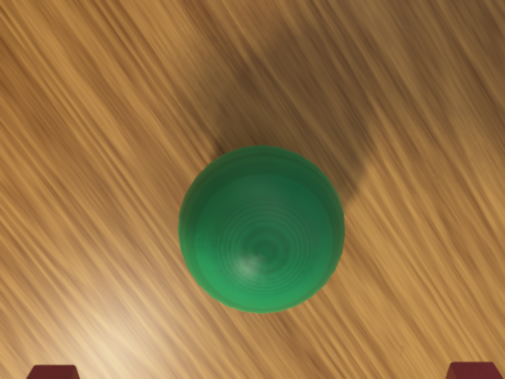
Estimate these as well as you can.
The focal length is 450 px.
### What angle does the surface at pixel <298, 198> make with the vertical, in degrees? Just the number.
54

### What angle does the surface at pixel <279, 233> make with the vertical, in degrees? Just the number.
80

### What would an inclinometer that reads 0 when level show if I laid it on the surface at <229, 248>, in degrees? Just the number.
23

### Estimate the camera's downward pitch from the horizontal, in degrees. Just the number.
81

